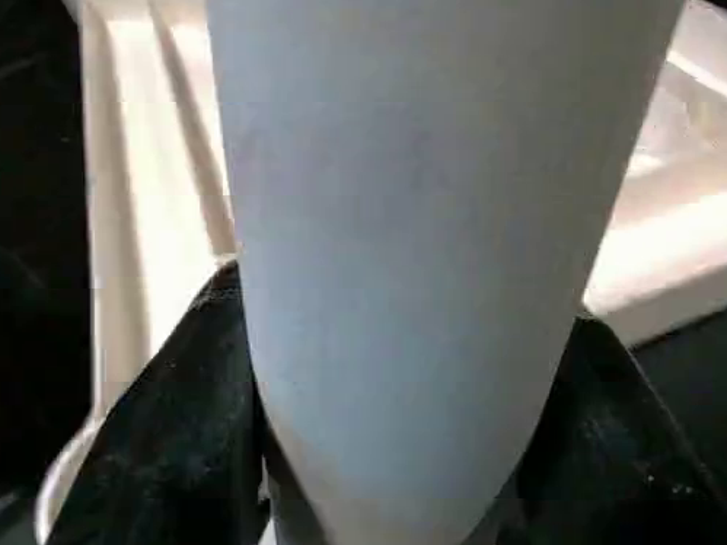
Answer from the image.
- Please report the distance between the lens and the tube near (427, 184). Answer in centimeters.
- 4.7 centimeters
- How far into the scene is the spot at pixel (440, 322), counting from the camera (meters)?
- 0.056 meters
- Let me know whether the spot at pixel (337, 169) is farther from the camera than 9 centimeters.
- no
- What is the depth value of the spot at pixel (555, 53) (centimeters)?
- 4.2 centimeters
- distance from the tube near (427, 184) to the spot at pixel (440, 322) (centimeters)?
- 1.5 centimeters
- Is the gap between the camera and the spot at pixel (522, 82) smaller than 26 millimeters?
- no
